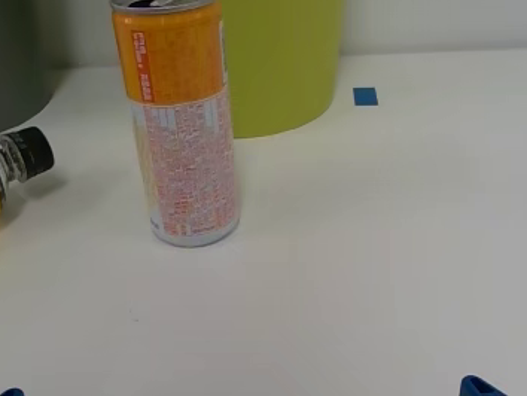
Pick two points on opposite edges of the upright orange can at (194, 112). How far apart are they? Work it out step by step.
Actual span ≈ 4.9 cm
Edges: (133, 118), (230, 109)
Apparent span = √((230 - 133)² + (118 - 109)²) = 97 px
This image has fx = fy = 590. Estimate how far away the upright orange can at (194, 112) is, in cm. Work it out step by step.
Depth = focal length · actual span / apparent span = 590 · 4.9 / 97 = 29.8 cm
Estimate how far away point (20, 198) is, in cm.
39.1
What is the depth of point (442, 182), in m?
0.373
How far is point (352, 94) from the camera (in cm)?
49.7
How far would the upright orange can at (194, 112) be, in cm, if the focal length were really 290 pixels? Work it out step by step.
Depth = focal length · actual span / apparent span = 290 · 4.9 / 97 = 14.6 cm
